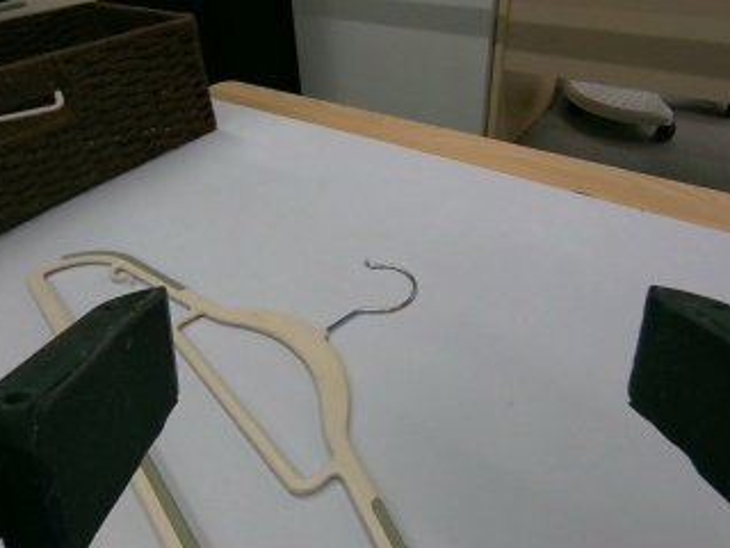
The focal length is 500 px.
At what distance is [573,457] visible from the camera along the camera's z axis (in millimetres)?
239

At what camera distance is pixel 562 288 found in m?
0.329

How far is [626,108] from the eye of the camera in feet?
5.474

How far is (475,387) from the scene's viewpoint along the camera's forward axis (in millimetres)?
274

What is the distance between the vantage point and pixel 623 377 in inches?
10.72

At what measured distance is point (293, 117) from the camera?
606 millimetres

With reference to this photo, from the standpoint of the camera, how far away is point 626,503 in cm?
22.1

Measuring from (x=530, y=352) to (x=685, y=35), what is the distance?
48.44 inches

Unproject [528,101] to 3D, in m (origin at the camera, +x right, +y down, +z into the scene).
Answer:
(0.562, -0.594, 1.713)

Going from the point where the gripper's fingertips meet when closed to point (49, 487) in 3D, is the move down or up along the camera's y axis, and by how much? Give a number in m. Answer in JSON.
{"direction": "down", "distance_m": 0.019}

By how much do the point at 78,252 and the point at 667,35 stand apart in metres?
1.336

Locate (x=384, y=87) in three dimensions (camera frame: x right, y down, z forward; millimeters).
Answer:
(64, -623, 1659)

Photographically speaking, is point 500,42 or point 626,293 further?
point 500,42

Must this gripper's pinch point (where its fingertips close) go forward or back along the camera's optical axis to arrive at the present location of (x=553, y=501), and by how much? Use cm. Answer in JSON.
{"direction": "forward", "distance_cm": 11.1}

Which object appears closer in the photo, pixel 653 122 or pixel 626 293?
pixel 626 293

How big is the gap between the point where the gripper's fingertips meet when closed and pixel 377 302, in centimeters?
21.8

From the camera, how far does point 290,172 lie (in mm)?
472

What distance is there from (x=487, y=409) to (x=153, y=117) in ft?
1.392

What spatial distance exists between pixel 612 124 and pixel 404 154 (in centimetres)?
162.6

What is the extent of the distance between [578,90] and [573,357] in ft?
5.789

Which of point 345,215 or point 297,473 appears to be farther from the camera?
point 345,215

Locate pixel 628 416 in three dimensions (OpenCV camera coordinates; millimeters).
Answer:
(134, 73, 254)

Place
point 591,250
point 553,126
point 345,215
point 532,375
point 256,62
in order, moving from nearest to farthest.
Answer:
point 532,375
point 591,250
point 345,215
point 256,62
point 553,126

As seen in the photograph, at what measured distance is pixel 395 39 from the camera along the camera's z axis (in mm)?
1535

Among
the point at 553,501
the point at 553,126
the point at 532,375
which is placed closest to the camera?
the point at 553,501

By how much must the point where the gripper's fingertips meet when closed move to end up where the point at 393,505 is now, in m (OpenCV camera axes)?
(0.006, 0.100, 0.114)

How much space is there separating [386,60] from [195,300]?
57.24 inches
